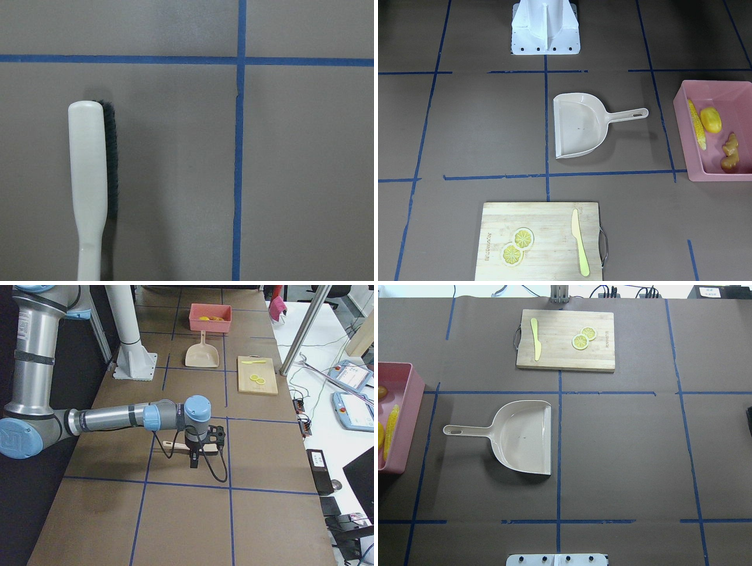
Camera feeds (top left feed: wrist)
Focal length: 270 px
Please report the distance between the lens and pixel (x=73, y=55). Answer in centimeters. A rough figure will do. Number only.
35
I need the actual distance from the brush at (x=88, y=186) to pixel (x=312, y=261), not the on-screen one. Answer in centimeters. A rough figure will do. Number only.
30
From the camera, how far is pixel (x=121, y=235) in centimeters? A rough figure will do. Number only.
36
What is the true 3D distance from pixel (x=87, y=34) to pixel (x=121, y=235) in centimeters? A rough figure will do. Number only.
27
